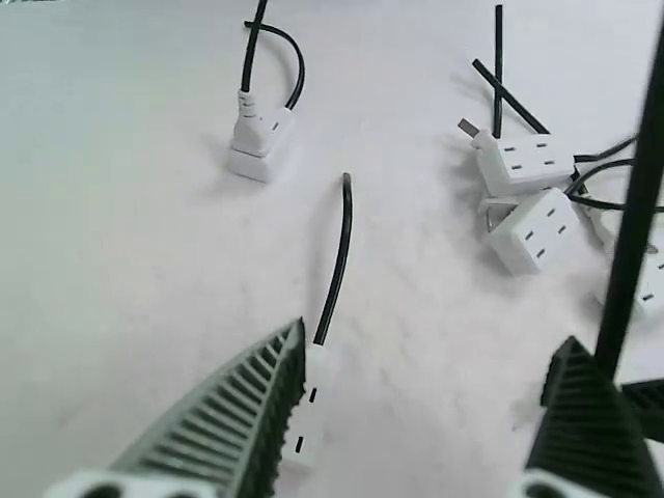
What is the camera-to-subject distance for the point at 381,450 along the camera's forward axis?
0.218 metres

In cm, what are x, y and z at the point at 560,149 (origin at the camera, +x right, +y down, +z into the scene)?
(13.2, -5.8, 27.3)

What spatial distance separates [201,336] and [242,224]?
0.073 m

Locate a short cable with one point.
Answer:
[303, 415]

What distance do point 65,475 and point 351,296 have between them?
0.527 ft

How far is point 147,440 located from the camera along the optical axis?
84mm

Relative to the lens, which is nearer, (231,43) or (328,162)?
(328,162)

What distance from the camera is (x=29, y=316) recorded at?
25.7cm

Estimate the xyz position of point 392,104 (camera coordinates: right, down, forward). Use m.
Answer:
(0.043, -0.105, 0.335)

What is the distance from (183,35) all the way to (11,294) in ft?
0.773

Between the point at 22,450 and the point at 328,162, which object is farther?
the point at 328,162

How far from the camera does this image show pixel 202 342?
24.7 centimetres

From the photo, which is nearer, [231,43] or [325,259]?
[325,259]

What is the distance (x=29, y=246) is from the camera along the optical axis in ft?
0.919

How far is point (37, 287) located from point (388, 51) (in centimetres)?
29.1

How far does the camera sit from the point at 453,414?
0.226 meters

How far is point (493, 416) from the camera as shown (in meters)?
0.225

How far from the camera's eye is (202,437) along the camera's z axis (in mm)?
86
